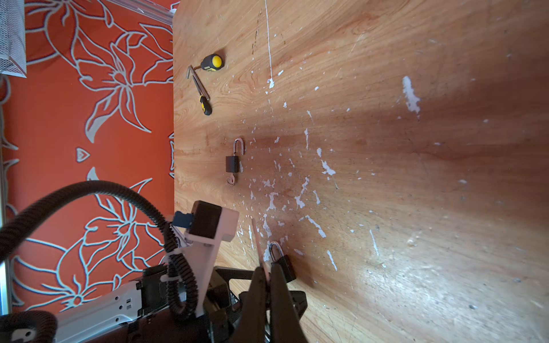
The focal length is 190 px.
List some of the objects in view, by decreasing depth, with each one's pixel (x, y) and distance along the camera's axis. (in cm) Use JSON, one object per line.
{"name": "yellow black screwdriver", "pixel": [207, 109], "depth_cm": 43.4}
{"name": "yellow black screwdriver", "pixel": [213, 62], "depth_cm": 37.0}
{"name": "black padlock", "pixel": [232, 162], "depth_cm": 34.6}
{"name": "black padlock", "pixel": [284, 261], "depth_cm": 24.4}

